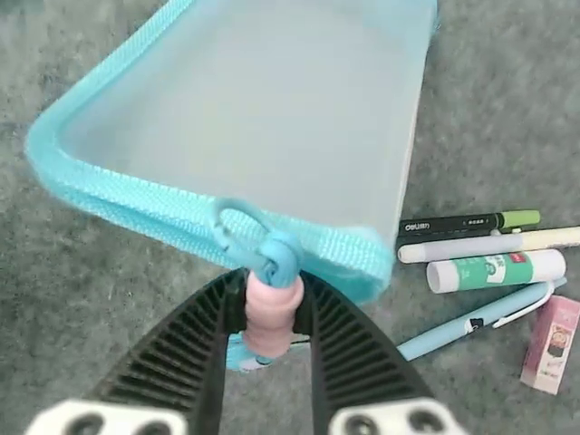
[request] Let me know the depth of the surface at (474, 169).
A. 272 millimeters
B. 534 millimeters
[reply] A
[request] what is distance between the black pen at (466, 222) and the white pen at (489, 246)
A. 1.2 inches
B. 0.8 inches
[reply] B
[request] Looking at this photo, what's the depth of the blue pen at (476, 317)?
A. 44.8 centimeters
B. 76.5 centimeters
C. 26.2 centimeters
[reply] C
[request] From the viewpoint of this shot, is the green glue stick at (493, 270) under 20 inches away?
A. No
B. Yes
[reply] B
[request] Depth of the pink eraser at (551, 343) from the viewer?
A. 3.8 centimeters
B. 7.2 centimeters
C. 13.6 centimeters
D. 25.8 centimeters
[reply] D
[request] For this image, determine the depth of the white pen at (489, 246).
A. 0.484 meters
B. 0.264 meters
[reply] B
